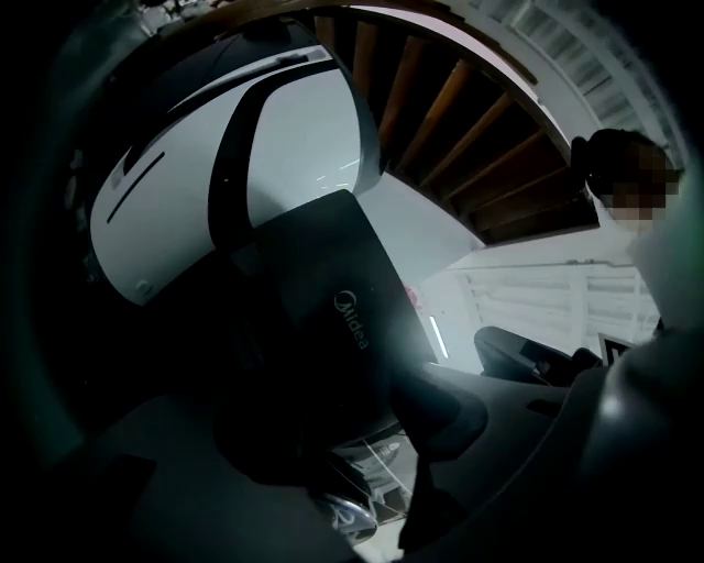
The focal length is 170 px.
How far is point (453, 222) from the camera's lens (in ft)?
5.68

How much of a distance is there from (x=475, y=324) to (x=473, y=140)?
2.95 m

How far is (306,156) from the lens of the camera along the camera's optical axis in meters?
0.31

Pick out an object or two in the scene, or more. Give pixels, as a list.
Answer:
- Midea logo [351,319]

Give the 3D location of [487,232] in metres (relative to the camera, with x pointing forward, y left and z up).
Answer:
(1.661, -1.634, 0.527)

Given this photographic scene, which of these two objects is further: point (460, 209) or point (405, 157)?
point (460, 209)

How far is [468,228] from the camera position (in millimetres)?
1706

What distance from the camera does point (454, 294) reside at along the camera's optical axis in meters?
2.81

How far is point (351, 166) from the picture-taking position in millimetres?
375

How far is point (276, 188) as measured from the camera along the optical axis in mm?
320

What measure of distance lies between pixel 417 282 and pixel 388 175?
4.015ft

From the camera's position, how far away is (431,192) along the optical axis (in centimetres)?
163.9

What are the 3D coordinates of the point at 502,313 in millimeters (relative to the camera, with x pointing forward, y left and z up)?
(2005, -2272, -579)

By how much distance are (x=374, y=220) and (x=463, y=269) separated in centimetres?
156.3

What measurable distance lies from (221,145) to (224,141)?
0.01m

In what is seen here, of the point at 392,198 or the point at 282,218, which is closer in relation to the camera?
the point at 282,218

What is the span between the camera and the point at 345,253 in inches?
5.11

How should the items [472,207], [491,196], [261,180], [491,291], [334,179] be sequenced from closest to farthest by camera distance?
1. [261,180]
2. [334,179]
3. [491,196]
4. [472,207]
5. [491,291]
